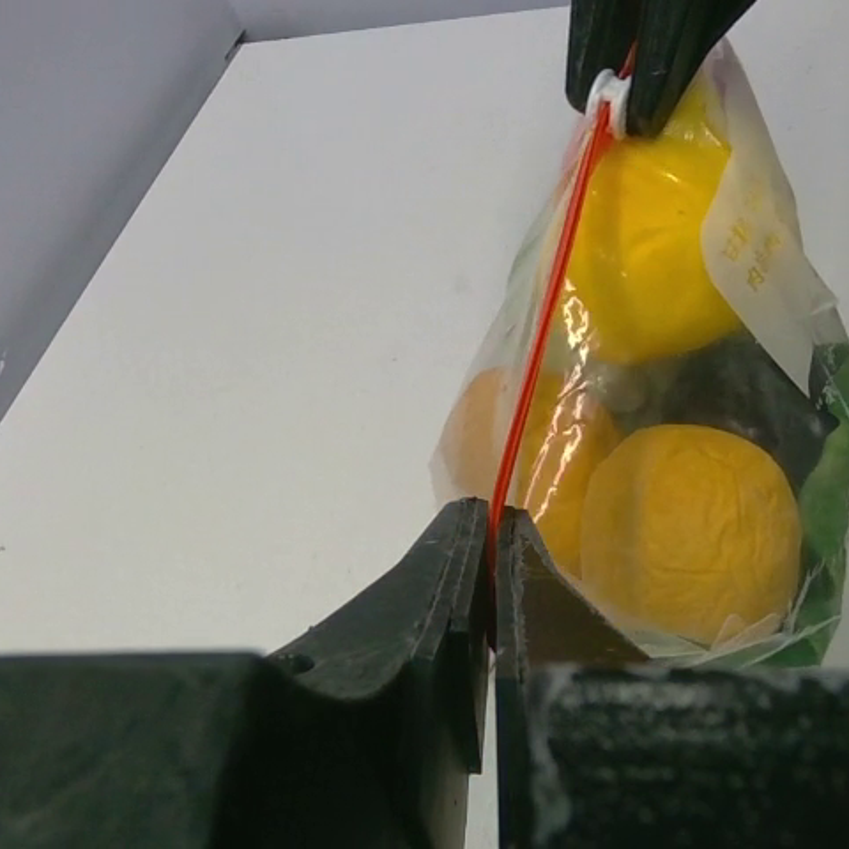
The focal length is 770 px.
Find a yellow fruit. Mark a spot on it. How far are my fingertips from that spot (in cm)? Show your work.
Where the fingertips would meet: pixel (493, 518), depth ≈ 14.9 cm
Yellow fruit: pixel (692, 512), depth ≈ 19.1 cm
Forward = object depth − fingertip depth = 19.1 − 14.9 = 4.2 cm
Right of the fingertips ≈ 4.8 cm
Down from the fingertips ≈ 0.3 cm
Straight-line distance = √(forward² + right² + down²) = √(4.2² + 4.8² + 0.3²) = 6.4 cm
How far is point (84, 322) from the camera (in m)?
0.62
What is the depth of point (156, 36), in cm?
73.8
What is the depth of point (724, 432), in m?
0.20
